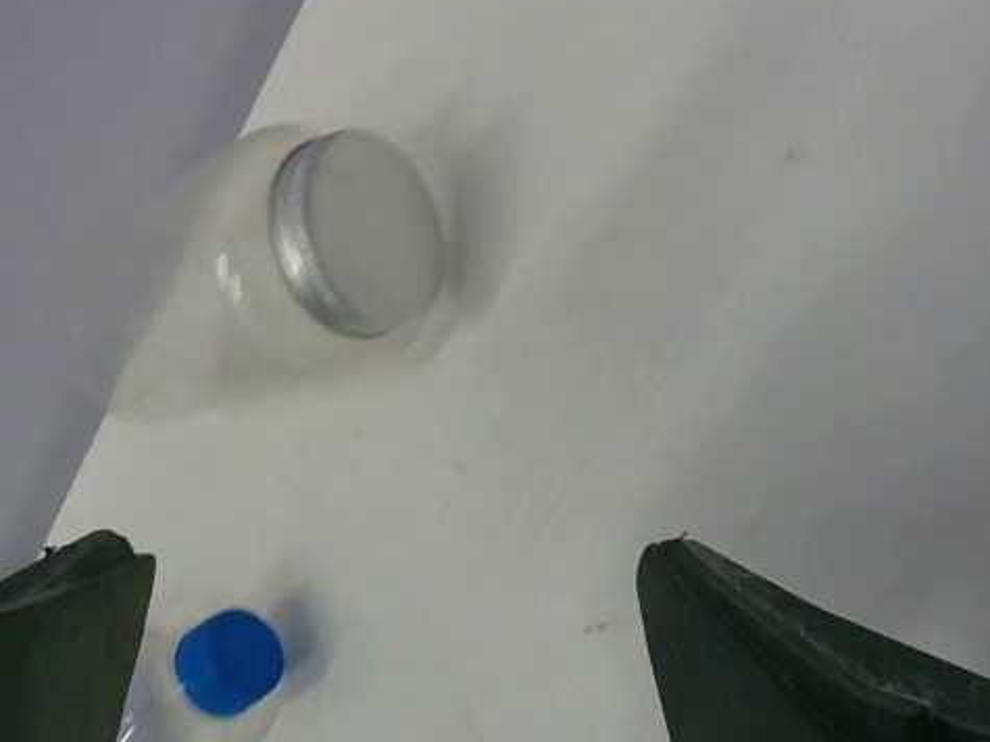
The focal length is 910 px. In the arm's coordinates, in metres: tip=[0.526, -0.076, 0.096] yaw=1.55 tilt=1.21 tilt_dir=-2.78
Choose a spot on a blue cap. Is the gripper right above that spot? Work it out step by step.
Blue cap: pixel (230, 649)
Going straight down, the gripper lands at: (663, 565)
Gap right in the picture ≈ -0.127 m
Gap up in the picture ≈ -0.022 m
Picture right, in the arm's axes = (cos(yaw), sin(yaw)) = (cos(1.55), sin(1.55)) = (0.021, 1.000)
Picture up, in the arm's axes = (-sin(yaw), cos(yaw)) = (-1.000, 0.021)
Move = gap right × picture right + gap up × picture up = -0.127 × (0.021, 1.000) + (-0.022) × (-1.000, 0.021) = (0.019, -0.127) m
New position = tip + move = (0.526, -0.076) + (0.019, -0.127) = (0.545, -0.203) m
Length of the move = √(0.019² + (-0.127)²) = 0.128 m
Lined up (within 0.02 m)? 0.128 ≥ 0.02, so no
